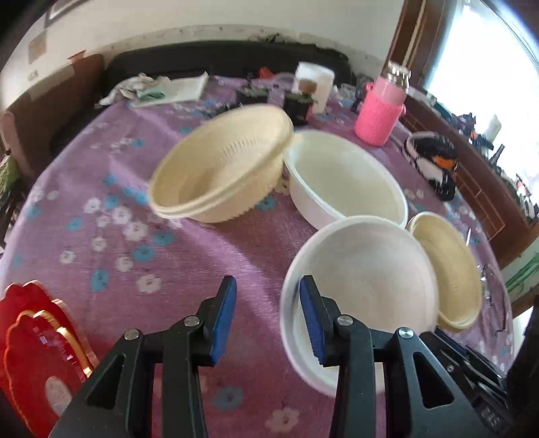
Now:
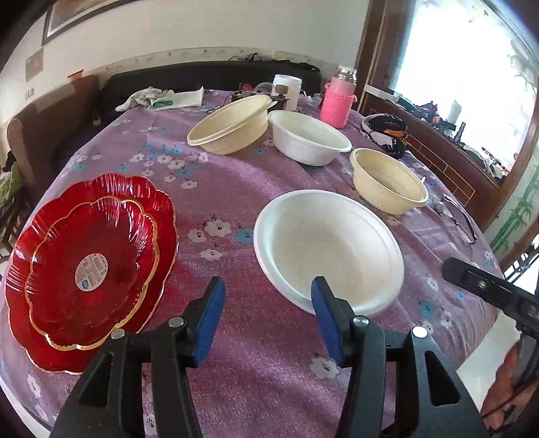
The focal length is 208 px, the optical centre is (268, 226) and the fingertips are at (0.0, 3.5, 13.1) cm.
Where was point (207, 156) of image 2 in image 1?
[180, 220]
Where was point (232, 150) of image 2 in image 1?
[220, 219]
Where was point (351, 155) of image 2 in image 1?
[409, 228]
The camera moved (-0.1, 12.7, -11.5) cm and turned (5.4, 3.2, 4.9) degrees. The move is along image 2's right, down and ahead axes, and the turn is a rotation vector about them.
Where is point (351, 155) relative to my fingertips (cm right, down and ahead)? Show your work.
Match in image 1: (409, 228)
Lens distortion: too large to triangulate
Depth by eye ≈ 28.9 cm
Right of the camera ≈ 12.8 cm
Down from the camera ≈ -11.0 cm
Offset = (right, down, depth) − fingertips = (12.8, -11.0, 28.9) − (0.0, 3.5, 13.1) = (12.8, -14.5, 15.8) cm
Between the fingers? no
